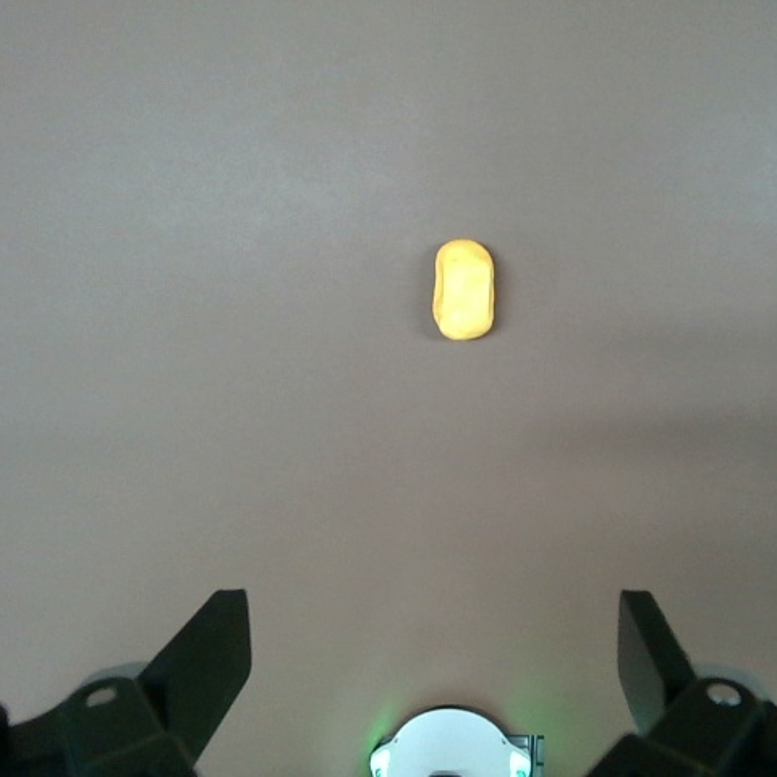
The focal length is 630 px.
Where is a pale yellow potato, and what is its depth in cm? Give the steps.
Position in the image: (463, 287)
Edges: (462, 240), (462, 339)
Size in the image = 339 - 240 = 99 px
True size ≈ 8.8 cm
Distance = focal length · true size / size in the image = 630 · 8.8 / 99 = 56.0 cm
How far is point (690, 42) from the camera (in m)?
0.559
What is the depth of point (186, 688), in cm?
12.0
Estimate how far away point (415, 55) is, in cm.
56.9
